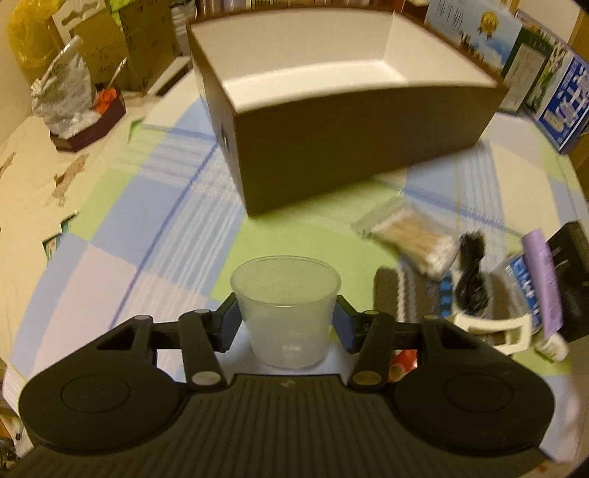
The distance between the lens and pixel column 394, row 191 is 272 mm.
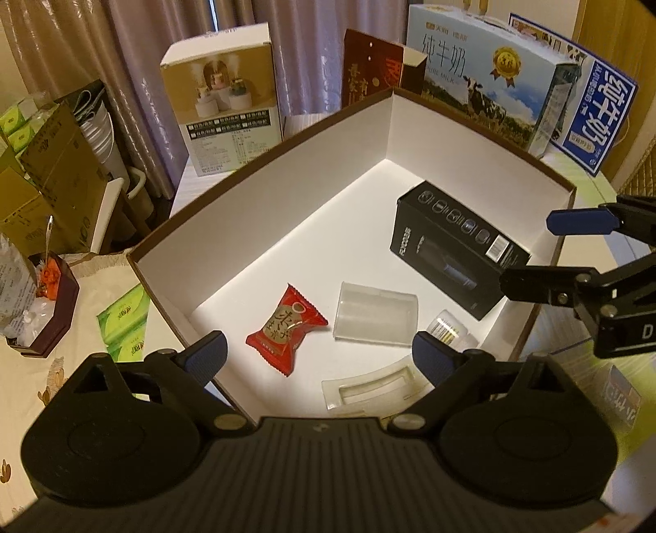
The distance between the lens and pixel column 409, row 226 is 273 mm.
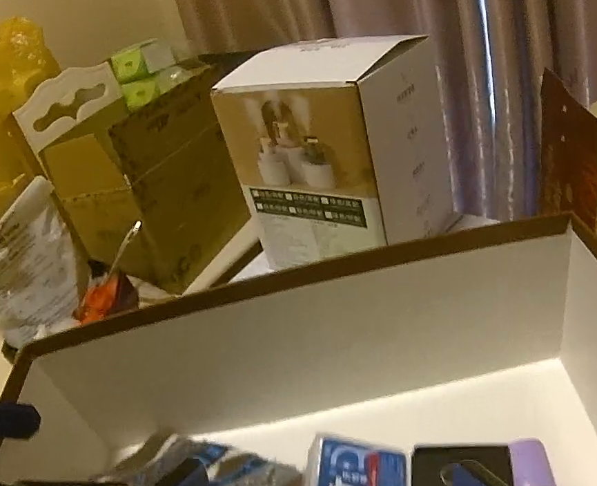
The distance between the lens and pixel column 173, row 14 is 1667 mm.
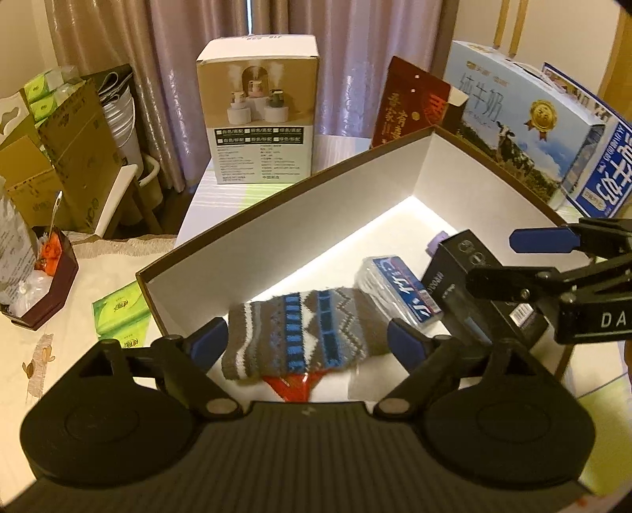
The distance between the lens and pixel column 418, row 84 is 301 mm.
